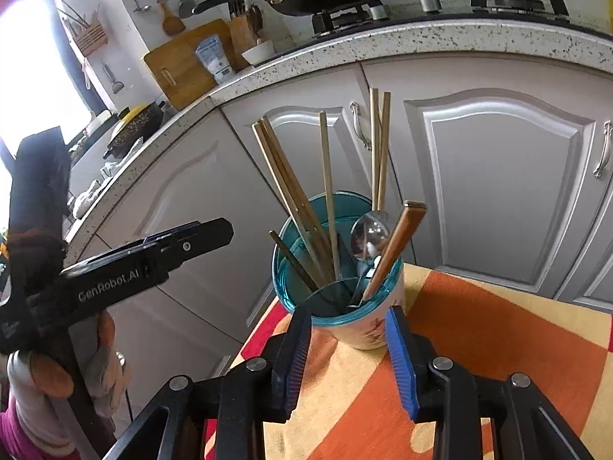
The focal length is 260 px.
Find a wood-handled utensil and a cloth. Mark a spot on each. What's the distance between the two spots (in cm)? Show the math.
Wood-handled utensil: pixel (283, 247), depth ≈ 25.0 cm
Cloth: pixel (349, 440), depth ≈ 22.8 cm
Difference in the image plane ≈ 21.7 cm
Depth difference = 25.0 − 22.8 = 2.2 cm
Straight-line distance = √(difference in the image plane² + depth difference²) = √(21.7² + 2.2²) = 21.8 cm
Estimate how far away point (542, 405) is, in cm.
4.9
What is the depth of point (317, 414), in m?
0.258
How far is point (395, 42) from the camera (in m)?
0.286
